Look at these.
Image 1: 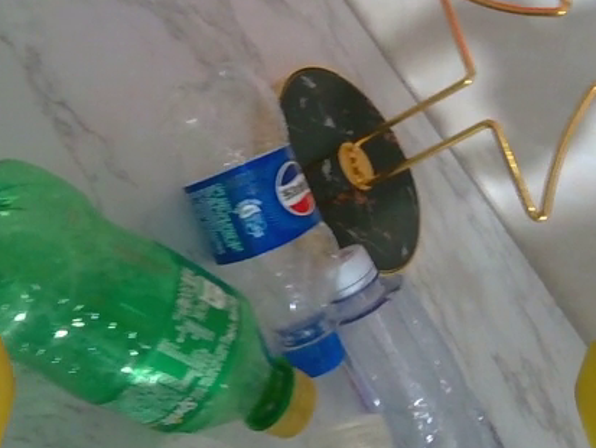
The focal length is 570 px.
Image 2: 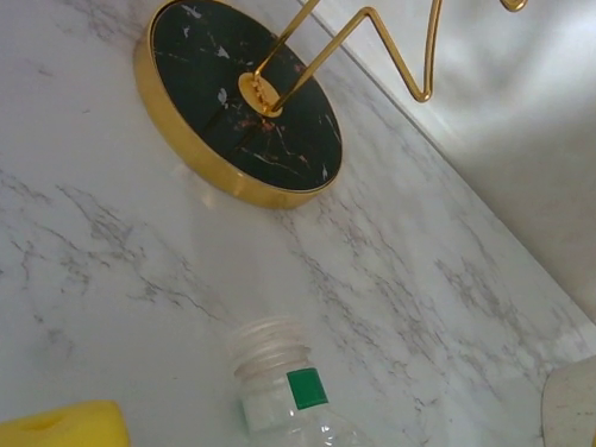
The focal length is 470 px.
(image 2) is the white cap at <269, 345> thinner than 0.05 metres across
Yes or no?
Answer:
Yes.
